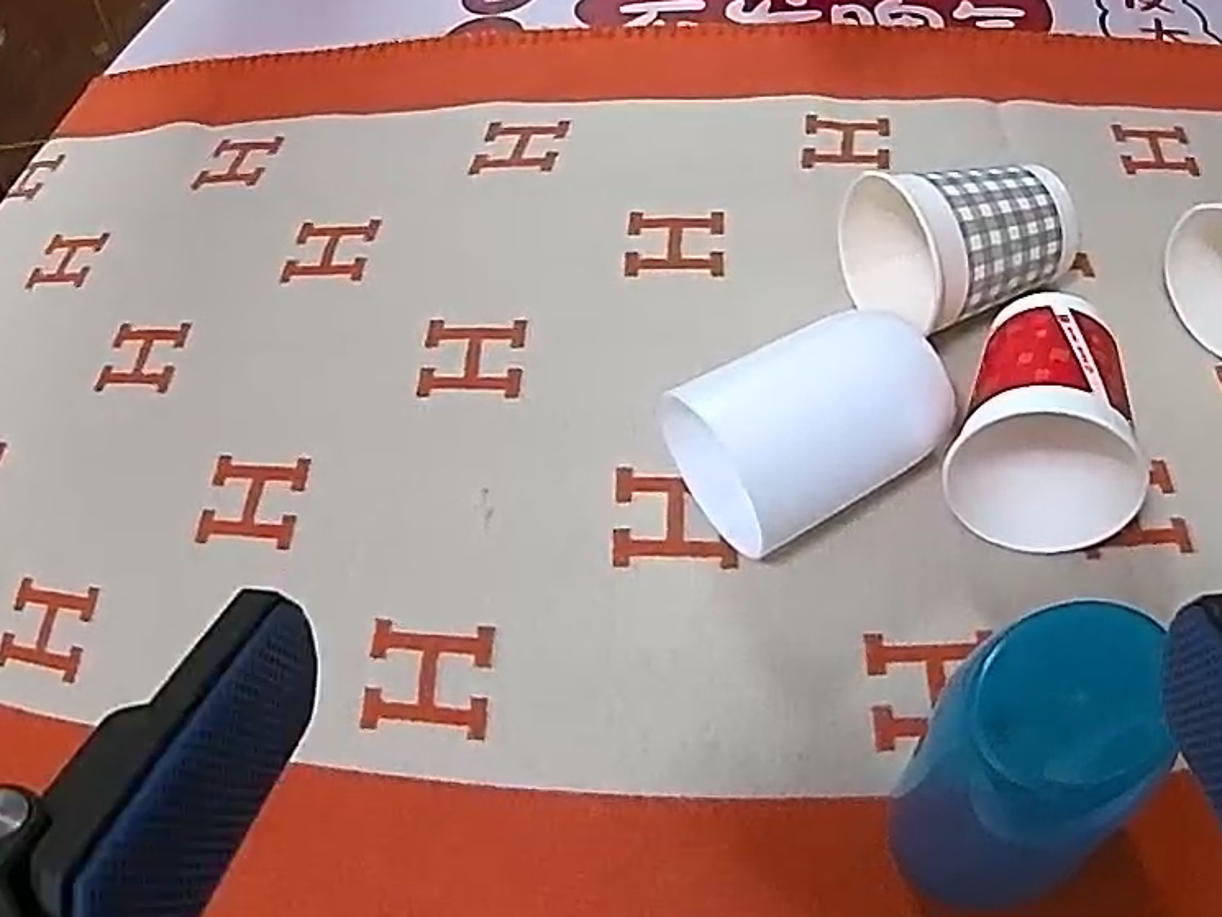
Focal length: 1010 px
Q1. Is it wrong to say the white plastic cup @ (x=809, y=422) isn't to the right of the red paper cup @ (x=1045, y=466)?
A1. no

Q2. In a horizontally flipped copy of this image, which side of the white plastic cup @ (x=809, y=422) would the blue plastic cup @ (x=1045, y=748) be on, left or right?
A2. left

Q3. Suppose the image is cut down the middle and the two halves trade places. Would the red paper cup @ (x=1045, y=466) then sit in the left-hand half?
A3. yes

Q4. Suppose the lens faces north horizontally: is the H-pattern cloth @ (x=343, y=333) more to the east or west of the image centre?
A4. west

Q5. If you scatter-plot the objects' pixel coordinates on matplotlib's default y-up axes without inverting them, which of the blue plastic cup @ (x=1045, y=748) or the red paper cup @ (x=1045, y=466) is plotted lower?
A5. the red paper cup

